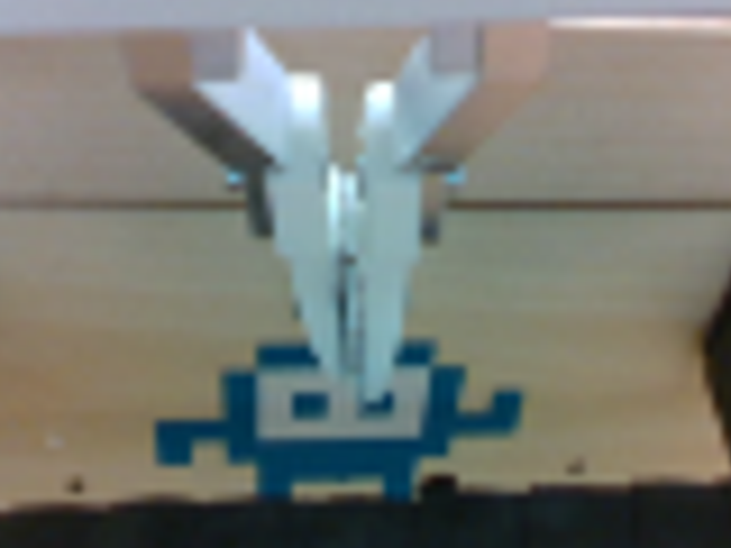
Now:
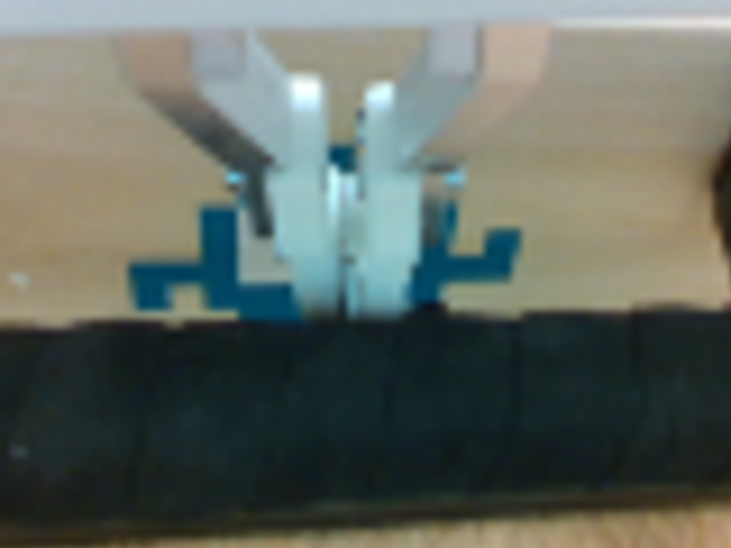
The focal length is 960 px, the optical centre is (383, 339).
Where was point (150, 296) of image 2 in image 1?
[176, 452]
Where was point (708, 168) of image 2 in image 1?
[698, 332]
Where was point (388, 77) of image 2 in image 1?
moved
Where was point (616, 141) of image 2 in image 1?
[612, 307]
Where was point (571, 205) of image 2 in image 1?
[571, 363]
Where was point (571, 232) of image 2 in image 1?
[572, 387]
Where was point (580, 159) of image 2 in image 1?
[578, 323]
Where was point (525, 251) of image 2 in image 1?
[529, 404]
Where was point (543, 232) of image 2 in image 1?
[546, 387]
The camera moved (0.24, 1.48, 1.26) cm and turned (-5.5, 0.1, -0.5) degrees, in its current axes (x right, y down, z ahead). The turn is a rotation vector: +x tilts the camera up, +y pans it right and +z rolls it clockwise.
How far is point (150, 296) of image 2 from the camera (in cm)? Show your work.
Match in image 1: (176, 452)
Lens distortion: small
With the camera's turn undone = (176, 452) rotated by (5.5, -0.1, 0.5) degrees = (175, 358)
Disparity in y = 358 - 296 = 62 px
Pixels from centre = 358 - 339 = 19 px
Depth = (focal length · move down - pixels from centre · move ahead) / disparity = (960 · 1.48 - 19 · 1.26) / 62 = (1420.8 - 23.94) / 62 = 1396.86 / 62 = 22.5 cm
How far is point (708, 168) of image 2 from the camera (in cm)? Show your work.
Match in image 1: (698, 332)
Lens distortion: small
With the camera's turn undone = (698, 332) rotated by (5.5, -0.1, 0.5) degrees = (698, 242)
Disparity in y = 242 - 168 = 74 px
Pixels from centre = 242 - 339 = -97 px
Depth = (focal length · move down - pixels from centre · move ahead) / disparity = (960 · 1.48 - (-97) · 1.26) / 74 = (1420.8 - (-122.22)) / 74 = 1543.02 / 74 = 20.9 cm
